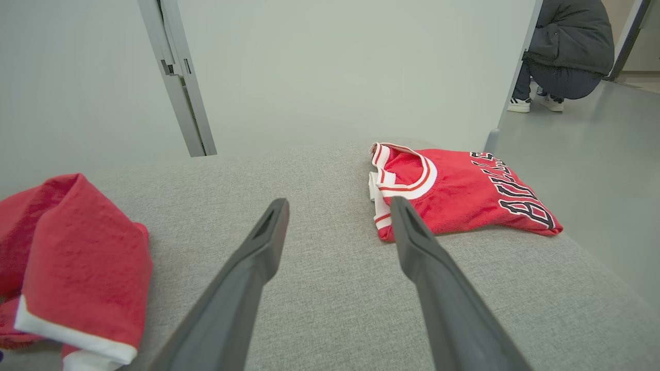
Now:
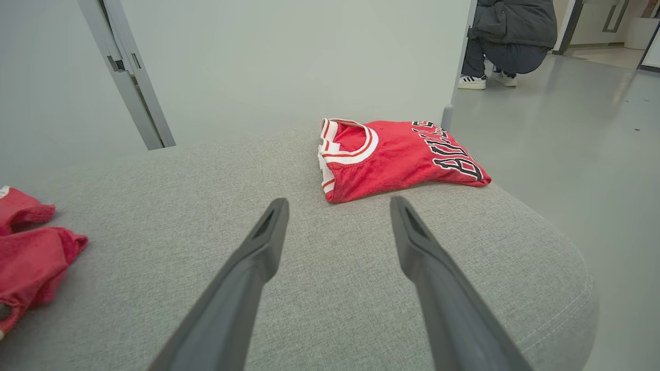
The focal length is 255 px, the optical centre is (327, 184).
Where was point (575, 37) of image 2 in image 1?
[628, 63]
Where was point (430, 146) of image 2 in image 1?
[496, 185]
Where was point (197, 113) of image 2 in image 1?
[239, 120]
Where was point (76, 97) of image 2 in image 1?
[127, 97]
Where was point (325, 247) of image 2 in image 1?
[379, 296]
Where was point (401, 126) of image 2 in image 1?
[459, 157]
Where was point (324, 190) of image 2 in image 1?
[376, 225]
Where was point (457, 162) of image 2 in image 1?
[527, 206]
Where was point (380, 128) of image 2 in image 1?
[436, 157]
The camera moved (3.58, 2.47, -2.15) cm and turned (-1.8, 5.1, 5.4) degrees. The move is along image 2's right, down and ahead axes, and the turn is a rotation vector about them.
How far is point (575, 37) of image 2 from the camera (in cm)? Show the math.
Same point in image 1: (628, 63)
Lens distortion: too large to triangulate
Depth ≈ 345.0 cm
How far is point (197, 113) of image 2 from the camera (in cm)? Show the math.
Same point in image 1: (239, 120)
Lens distortion: small
Without the rotation = (239, 120) rotated by (1.8, -5.1, -5.4) degrees = (206, 119)
Shift in x = 206 - 197 = 9 px, too small to triangulate
Depth ≈ 72.2 cm
